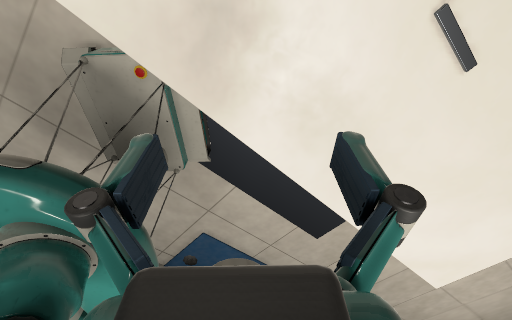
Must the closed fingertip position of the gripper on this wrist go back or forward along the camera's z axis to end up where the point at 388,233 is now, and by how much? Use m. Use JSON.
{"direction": "back", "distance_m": 0.051}

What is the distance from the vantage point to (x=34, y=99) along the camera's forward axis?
114.2 cm

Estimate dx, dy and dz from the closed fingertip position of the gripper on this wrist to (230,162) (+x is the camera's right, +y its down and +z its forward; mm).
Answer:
(-143, 20, 1238)

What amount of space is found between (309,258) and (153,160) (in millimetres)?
2109

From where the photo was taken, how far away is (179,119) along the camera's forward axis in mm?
1046

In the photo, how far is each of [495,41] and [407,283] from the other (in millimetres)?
2625

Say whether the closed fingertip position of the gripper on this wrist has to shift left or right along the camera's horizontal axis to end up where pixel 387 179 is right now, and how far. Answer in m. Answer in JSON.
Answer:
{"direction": "right", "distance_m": 0.060}

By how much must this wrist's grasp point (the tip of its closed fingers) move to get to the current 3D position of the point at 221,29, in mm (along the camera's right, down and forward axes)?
(-45, -181, 204)

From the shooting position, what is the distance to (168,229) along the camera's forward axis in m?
1.714

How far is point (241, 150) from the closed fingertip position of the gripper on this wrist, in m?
1.198

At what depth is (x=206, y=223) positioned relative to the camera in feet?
5.560

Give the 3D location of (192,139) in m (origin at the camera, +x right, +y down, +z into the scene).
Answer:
(-0.295, -0.095, 1.103)

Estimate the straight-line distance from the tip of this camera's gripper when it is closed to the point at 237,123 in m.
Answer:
0.297

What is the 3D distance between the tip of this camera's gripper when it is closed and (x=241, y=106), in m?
0.285

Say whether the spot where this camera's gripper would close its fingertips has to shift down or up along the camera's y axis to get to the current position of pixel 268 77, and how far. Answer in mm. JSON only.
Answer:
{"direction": "up", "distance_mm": 127}

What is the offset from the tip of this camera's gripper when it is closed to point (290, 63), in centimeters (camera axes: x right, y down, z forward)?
(5.8, -14.5, 23.5)

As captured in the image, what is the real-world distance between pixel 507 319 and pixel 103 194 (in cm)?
465.2

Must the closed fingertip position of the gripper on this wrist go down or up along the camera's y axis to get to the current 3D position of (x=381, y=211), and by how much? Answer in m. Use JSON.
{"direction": "down", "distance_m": 0.025}

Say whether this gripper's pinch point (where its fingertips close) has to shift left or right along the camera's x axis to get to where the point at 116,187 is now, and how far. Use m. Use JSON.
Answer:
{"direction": "left", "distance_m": 0.055}

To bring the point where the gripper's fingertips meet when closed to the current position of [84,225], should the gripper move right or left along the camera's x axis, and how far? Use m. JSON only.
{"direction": "left", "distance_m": 0.059}
